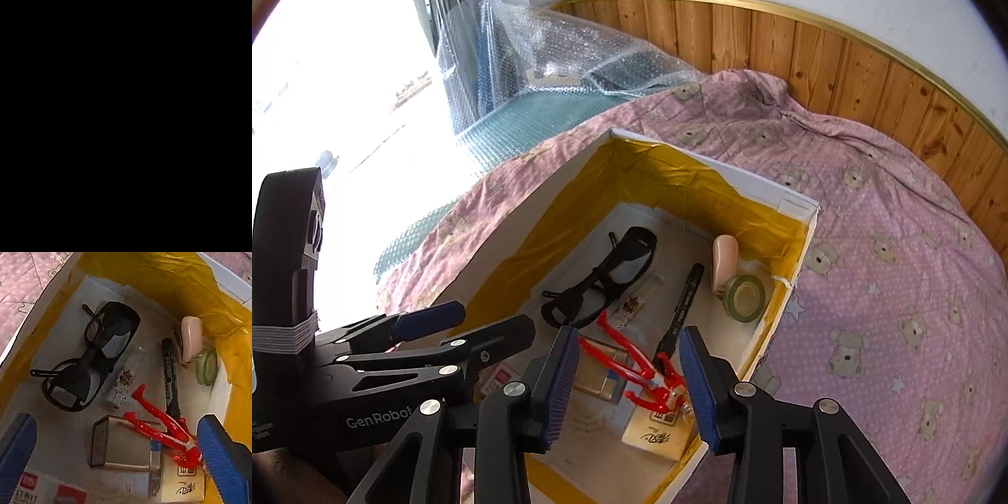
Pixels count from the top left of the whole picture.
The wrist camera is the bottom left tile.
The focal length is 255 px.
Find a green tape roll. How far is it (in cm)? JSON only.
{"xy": [207, 367], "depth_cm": 30.5}
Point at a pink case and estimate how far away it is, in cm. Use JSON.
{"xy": [189, 333], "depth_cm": 30.9}
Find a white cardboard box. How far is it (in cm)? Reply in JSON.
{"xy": [8, 355], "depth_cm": 13.0}
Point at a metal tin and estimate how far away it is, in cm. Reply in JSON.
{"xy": [122, 447], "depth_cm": 19.8}
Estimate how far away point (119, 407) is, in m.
0.259
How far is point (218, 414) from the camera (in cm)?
28.9
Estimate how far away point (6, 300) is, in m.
0.266
